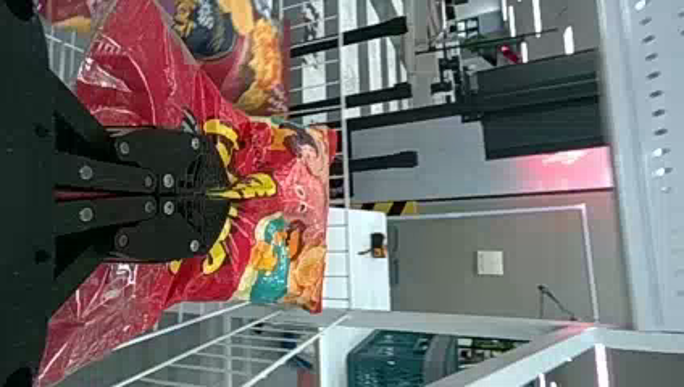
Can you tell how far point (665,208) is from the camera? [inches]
11.0 in
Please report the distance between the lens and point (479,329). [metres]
0.317 m
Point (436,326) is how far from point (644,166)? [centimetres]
22.3 cm
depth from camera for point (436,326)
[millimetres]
326 mm
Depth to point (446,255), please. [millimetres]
1859 mm
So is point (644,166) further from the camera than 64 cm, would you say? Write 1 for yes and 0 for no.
0
